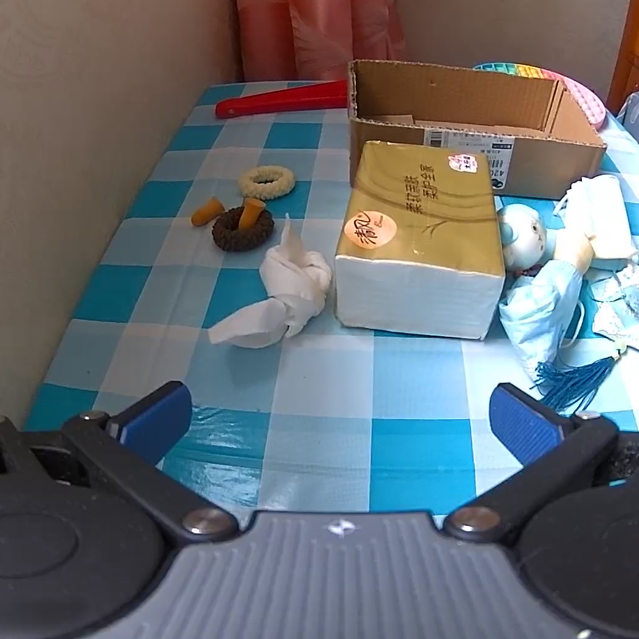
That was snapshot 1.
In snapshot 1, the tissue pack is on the right.
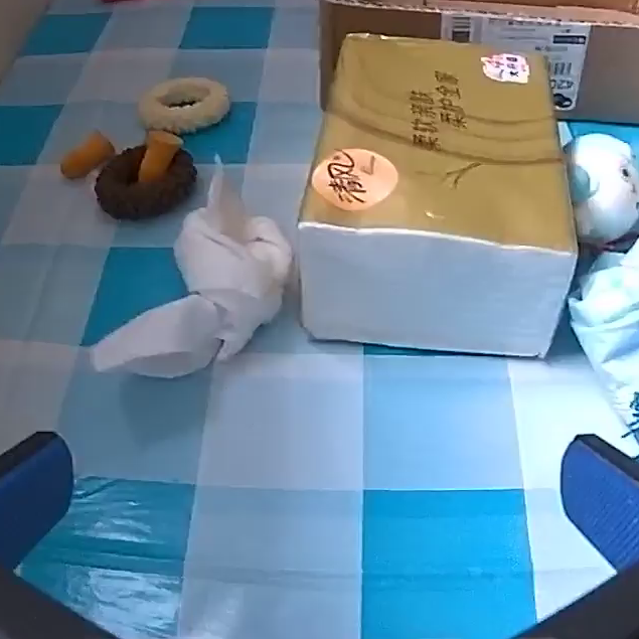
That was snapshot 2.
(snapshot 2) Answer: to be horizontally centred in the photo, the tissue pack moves left.
